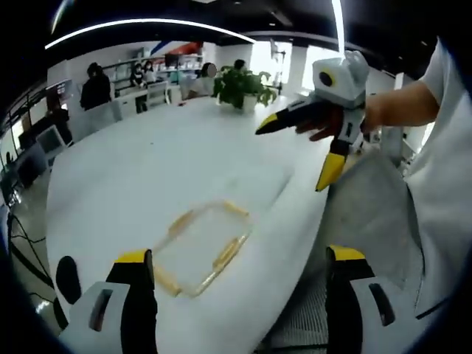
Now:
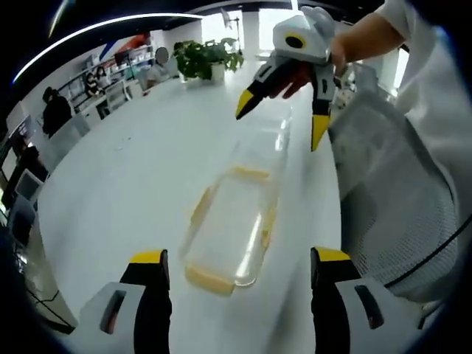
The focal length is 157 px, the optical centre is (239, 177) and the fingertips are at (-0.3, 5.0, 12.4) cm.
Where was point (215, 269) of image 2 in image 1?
[171, 275]
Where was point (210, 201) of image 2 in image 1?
[190, 222]
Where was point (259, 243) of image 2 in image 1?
[214, 266]
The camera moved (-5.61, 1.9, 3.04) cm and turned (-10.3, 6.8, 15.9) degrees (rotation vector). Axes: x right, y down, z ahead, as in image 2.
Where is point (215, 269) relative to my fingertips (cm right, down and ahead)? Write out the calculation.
In image 1: (171, 275)
Lens distortion: too large to triangulate
Depth ≈ 17.5 cm
Right of the camera ≈ -3.2 cm
Down from the camera ≈ 11.9 cm
From the fingertips = (right, down, depth) - fingertips = (-3.2, 11.9, 17.5) - (-0.3, 5.0, 12.4) = (-2.9, 6.9, 5.1) cm
If I closed now, would that point be between the fingertips? no
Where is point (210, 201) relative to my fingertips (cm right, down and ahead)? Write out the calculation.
In image 1: (190, 222)
Lens distortion: small
Corrected for the turn = (190, 222) rotated by (10.3, -6.8, -15.9) degrees = (182, 208)
Shift in x = 182 - 210 = -28 px
Pixels from centre = 182 - 239 = -57 px
Depth = (focal length · move right - pixels from centre · move ahead) / shift = (157 · (-5.61) - (-57) · 3.04) / (-28) = (-880.77 - (-173.28)) / (-28) = -707.49 / (-28) = 25.3 cm
Right of the camera ≈ -4.8 cm
Down from the camera ≈ 4.0 cm
From the fingertips = (right, down, depth) - fingertips = (-4.8, 4.0, 25.3) - (-0.3, 5.0, 12.4) = (-4.5, -1.0, 12.9) cm
If I closed now, would that point be between the fingertips? no
